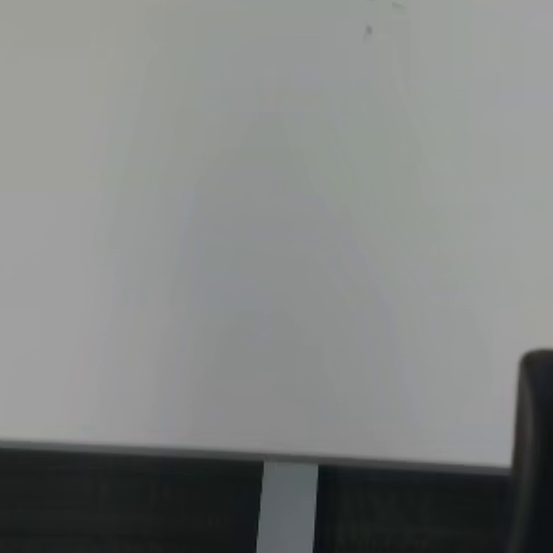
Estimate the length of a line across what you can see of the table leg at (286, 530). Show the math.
Physical span ≈ 6.3 cm
Opposite edges: (259, 529), (313, 532)
Apparent span = sqrt((313 - 259)^2 + (532 - 529)^2) = 54 px
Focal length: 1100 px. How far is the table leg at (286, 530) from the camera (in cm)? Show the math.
Depth = focal length * physical span / apparent span = 1100 * 6.3 / 54 = 128.3 cm
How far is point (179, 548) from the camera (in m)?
1.305
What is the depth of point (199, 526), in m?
1.313
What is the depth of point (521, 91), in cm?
53.9
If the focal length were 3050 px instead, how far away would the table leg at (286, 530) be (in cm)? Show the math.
Depth = focal length * physical span / apparent span = 3050 * 6.3 / 54 = 355.8 cm
